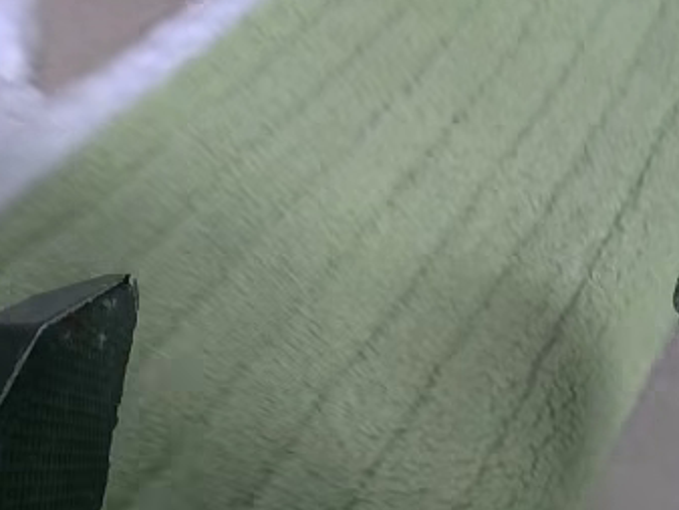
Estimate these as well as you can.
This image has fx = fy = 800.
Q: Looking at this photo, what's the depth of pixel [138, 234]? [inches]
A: 5.2 inches from the camera.
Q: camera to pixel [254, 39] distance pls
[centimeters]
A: That's 16.2 centimeters.
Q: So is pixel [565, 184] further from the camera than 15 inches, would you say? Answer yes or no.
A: No
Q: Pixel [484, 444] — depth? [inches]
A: The camera is 4.9 inches from pixel [484, 444].
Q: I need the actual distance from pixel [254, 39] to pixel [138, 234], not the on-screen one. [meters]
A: Estimated: 0.054 meters.
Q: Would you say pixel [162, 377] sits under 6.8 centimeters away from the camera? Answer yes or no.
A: No
